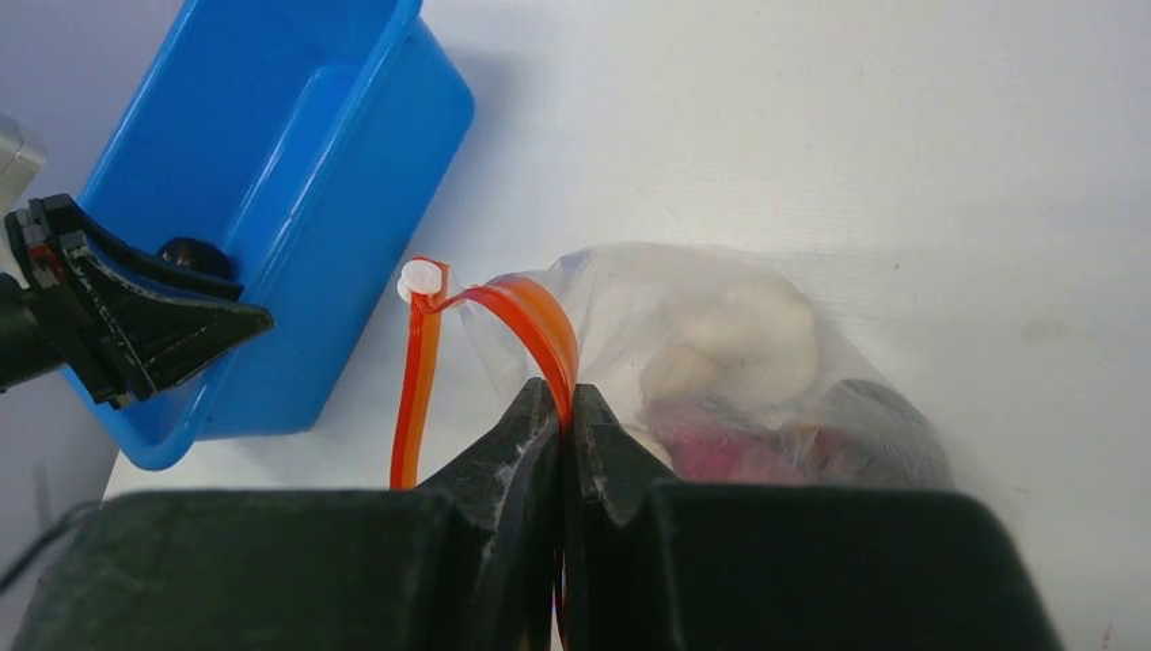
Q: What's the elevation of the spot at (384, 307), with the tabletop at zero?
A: 0.0 cm
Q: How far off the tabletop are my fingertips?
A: 22.4 cm
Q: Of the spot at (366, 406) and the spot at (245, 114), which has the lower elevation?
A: the spot at (366, 406)
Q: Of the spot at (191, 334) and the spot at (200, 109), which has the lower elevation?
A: the spot at (200, 109)
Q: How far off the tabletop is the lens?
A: 35.6 cm
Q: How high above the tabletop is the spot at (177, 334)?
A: 16.4 cm
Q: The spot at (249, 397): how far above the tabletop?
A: 7.6 cm
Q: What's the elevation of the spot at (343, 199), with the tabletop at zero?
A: 8.8 cm
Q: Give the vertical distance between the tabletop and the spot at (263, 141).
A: 3.3 cm
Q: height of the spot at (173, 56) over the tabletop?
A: 12.9 cm
